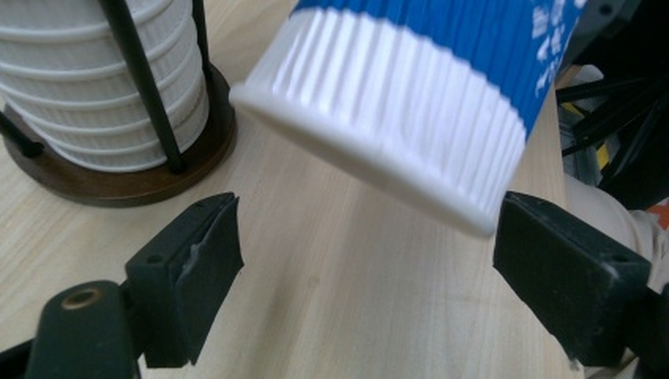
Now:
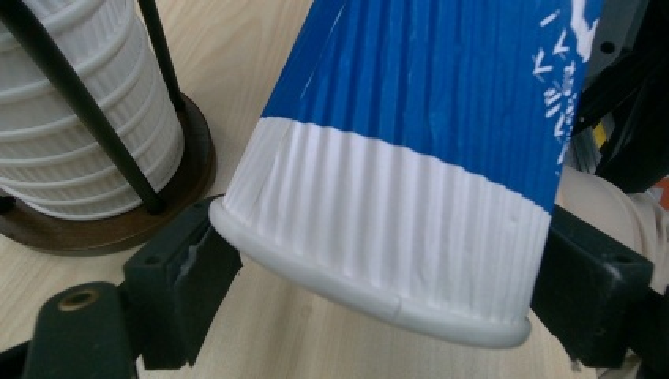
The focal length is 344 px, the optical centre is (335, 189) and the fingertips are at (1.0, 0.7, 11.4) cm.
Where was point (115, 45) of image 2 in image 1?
[166, 1]
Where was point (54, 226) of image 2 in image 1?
[79, 175]
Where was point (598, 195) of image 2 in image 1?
[599, 206]
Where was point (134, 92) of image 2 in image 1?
[175, 50]
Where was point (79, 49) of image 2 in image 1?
[135, 1]
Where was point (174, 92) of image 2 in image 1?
[205, 59]
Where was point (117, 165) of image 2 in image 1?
[152, 118]
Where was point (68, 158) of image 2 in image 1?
[107, 106]
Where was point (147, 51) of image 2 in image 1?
[189, 13]
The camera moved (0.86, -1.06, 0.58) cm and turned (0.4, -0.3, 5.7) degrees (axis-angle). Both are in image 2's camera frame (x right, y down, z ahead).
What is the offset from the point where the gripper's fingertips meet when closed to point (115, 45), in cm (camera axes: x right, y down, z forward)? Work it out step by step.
Same point in image 1: (166, 1)
Lens distortion: small
Without the rotation = (166, 1) rotated by (-0.4, 0.3, -5.7) degrees = (151, 22)
Parallax in x = 151 - 115 = 36 px
Pixels from centre = 151 - 335 = -184 px
Depth = (focal length * move right - pixels from centre * move ahead) / parallax = (344 * 0.86 - (-184) * 0.58) / 36 = (295.84 - (-106.72)) / 36 = 402.56 / 36 = 11.2 cm
Right of the camera = (x - centre x) * depth / focal length = (115 - 335) * 11.2 / 344 = -7.2 cm
Down from the camera = (y - centre y) * depth / focal length = (45 - 189) * 11.2 / 344 = -4.7 cm
Offset = (right, down, depth) - fingertips = (-7.2, -4.7, 11.2) - (1.0, 0.7, 11.4) = (-8.2, -5.4, -0.2) cm
Between the fingers? no
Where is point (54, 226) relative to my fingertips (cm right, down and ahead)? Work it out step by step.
Same point in image 1: (79, 175)
Lens distortion: small
Without the rotation = (79, 175) rotated by (-0.4, 0.3, -5.7) degrees = (82, 203)
Parallax in x = 82 - 54 = 28 px
Pixels from centre = 82 - 335 = -253 px
Depth = (focal length * move right - pixels from centre * move ahead) / parallax = (344 * 0.86 - (-253) * 0.58) / 28 = (295.84 - (-146.74)) / 28 = 442.58 / 28 = 15.8 cm
Right of the camera: about -13.1 cm
Down from the camera: about 1.7 cm
Offset = (right, down, depth) - fingertips = (-13.1, 1.7, 15.8) - (1.0, 0.7, 11.4) = (-14.1, 1.0, 4.4) cm
Between the fingers? no
